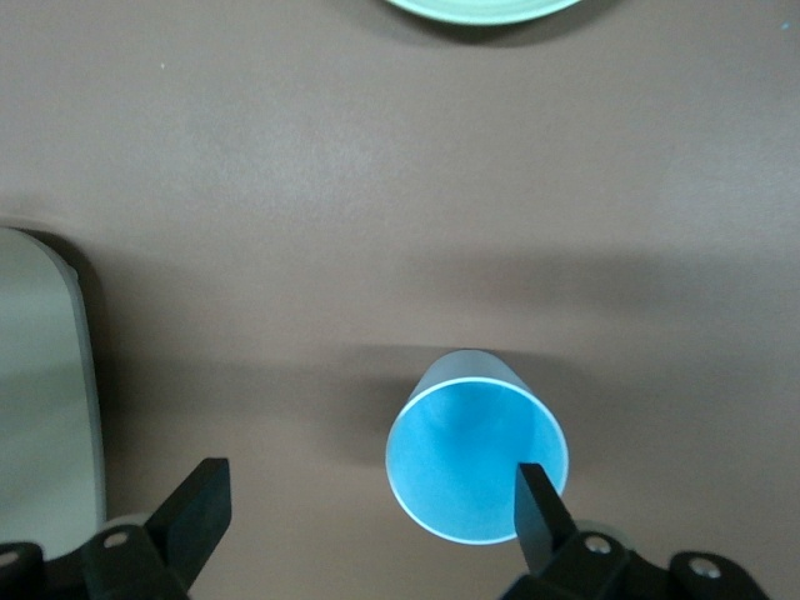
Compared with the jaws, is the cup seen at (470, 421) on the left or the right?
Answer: Right
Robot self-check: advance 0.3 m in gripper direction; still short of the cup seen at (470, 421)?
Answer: No
